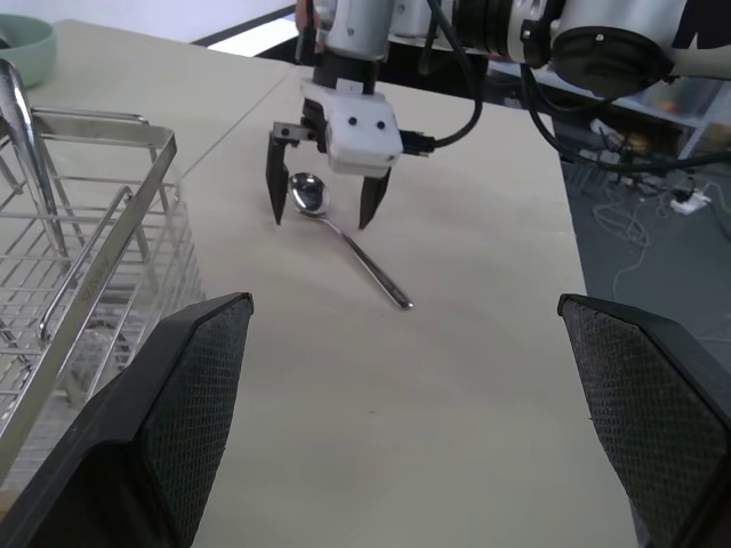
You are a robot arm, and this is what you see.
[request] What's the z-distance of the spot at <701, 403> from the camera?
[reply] 6.1 centimeters
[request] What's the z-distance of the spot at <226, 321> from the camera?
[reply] 8.7 centimeters
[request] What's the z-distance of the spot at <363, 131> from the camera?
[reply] 30.3 centimeters
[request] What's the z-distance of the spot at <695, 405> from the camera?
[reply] 6.2 centimeters
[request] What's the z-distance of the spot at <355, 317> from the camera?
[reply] 33.5 centimeters
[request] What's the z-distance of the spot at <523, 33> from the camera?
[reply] 29.7 centimeters
